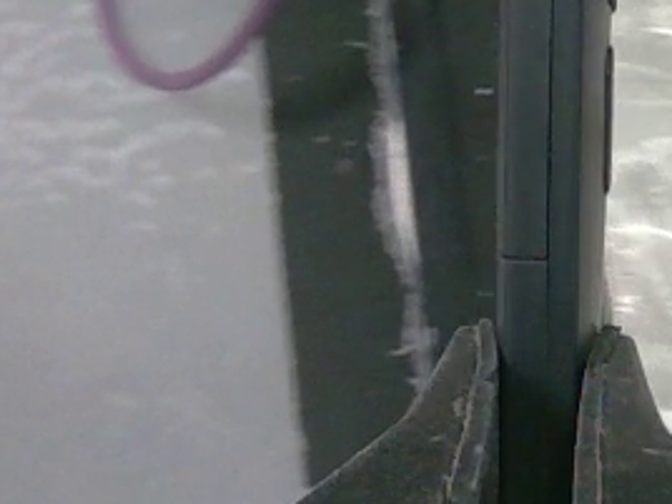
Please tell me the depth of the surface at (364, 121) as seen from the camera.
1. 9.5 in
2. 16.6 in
2
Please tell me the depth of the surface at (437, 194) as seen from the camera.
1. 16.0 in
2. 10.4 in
1
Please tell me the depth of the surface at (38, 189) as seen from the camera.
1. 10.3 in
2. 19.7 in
2
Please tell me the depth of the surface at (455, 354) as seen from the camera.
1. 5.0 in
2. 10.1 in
1
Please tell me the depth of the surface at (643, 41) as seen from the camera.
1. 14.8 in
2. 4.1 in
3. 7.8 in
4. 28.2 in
1
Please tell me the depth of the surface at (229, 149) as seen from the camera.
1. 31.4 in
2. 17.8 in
2
